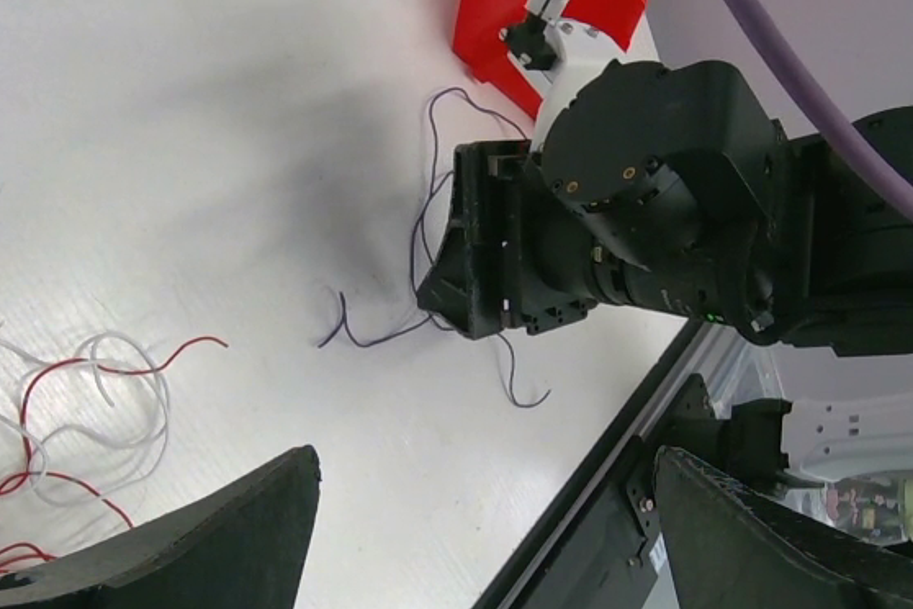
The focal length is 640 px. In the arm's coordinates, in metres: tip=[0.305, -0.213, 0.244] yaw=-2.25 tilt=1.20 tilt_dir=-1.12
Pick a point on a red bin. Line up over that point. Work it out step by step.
Red bin: at (493, 7)
Going straight down, the gripper lands at: (130, 460)
Gap right in the picture ≈ 0.189 m
Gap up in the picture ≈ 0.309 m
Picture right, in the arm's axes = (cos(yaw), sin(yaw)) = (cos(-2.25), sin(-2.25)) = (-0.628, -0.778)
Picture up, in the arm's axes = (-sin(yaw), cos(yaw)) = (0.778, -0.628)
Move = gap right · picture right + gap up · picture up = 0.189 · (-0.628, -0.778) + 0.309 · (0.778, -0.628) = (0.122, -0.341) m
Goal = tip + move = (0.305, -0.213) + (0.122, -0.341) = (0.427, -0.554) m
Distance to move = √(0.122² + (-0.341)²) = 0.362 m
Already lined up (within 0.02 m)? 0.362 ≥ 0.02, so no
